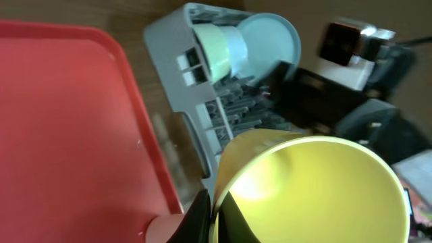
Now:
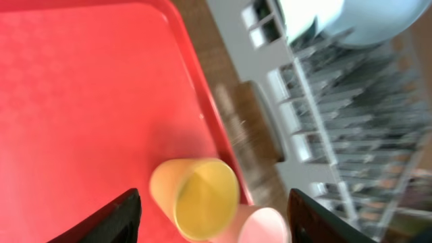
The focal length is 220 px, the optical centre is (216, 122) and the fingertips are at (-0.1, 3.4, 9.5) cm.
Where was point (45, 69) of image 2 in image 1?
out of view
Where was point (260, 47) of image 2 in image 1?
[190, 86]
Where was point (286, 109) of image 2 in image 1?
[210, 134]
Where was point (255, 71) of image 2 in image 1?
[186, 104]
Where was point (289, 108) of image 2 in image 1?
[212, 133]
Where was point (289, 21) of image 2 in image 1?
[213, 67]
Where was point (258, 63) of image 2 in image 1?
[188, 98]
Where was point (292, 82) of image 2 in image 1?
[213, 113]
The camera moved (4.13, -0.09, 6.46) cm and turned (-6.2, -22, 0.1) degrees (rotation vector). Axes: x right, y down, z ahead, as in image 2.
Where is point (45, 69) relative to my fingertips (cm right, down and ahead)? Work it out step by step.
Match in image 1: out of view, so can't triangulate
Depth by eye ≈ 22.1 cm
Right of the camera ≈ -17.4 cm
Down from the camera ≈ -5.4 cm
Offset = (right, down, depth) - fingertips = (-17.4, -5.4, 22.1) - (-0.1, 3.4, 9.5) = (-17.3, -8.8, 12.6) cm
If I closed now, would that point be between the fingertips? no
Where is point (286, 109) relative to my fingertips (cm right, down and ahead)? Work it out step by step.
Match in image 1: (210, 134)
Lens distortion: small
With the camera's turn undone = (210, 134) rotated by (6.2, 22, -0.1) degrees = (298, 110)
Shift in x = 298 - 286 = 12 px
Pixels from centre = 298 - 216 = 82 px
Depth = (focal length * move right - pixels from centre * move ahead) / shift = (220 * 4.13 - 82 * 6.46) / 12 = (908.6 - 529.72) / 12 = 378.88 / 12 = 31.6 cm
Right of the camera = (x - centre x) * depth / focal length = (286 - 216) * 31.6 / 220 = 10.1 cm
Down from the camera = (y - centre y) * depth / focal length = (109 - 122) * 31.6 / 220 = -1.9 cm
Offset = (right, down, depth) - fingertips = (10.1, -1.9, 31.6) - (-0.1, 3.4, 9.5) = (10.2, -5.3, 22.1) cm
If I closed now, would that point be between the fingertips? no
